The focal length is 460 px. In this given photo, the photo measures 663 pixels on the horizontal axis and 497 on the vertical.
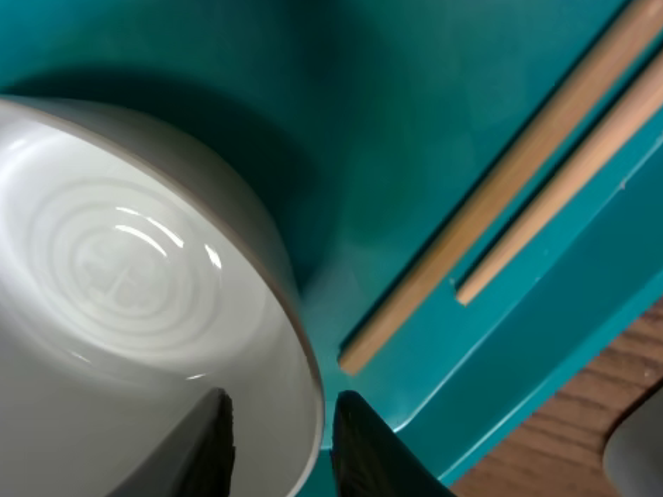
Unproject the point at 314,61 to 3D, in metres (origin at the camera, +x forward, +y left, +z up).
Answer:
(0.104, 0.004, 0.043)

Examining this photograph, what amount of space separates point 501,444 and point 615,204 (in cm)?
8.9

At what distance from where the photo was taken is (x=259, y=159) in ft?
0.377

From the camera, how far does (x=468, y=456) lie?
0.455ft

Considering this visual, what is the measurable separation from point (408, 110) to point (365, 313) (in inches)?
2.30

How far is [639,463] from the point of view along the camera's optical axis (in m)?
0.146

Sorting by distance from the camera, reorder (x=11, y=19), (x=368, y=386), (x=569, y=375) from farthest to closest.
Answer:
(x=368, y=386) > (x=569, y=375) > (x=11, y=19)

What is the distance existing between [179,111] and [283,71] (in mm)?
28

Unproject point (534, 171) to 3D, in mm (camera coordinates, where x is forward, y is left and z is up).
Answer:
(112, -47, 18)

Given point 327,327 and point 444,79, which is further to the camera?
point 327,327

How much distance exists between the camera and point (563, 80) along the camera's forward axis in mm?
105

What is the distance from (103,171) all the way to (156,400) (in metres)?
0.075

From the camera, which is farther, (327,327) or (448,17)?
(327,327)

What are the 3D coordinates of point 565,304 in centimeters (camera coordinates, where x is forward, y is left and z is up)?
(12.4, -5.9, -1.4)

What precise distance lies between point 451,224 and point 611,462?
3.96 inches

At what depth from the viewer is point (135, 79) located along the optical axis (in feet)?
0.347

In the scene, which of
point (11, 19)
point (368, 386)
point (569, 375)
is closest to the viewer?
point (11, 19)

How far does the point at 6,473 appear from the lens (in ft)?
0.386

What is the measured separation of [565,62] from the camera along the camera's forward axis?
4.08 inches

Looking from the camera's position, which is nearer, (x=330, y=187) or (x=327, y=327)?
(x=330, y=187)

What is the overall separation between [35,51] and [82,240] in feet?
0.161

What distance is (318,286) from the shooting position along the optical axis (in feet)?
0.434

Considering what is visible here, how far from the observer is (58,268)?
12.5 cm
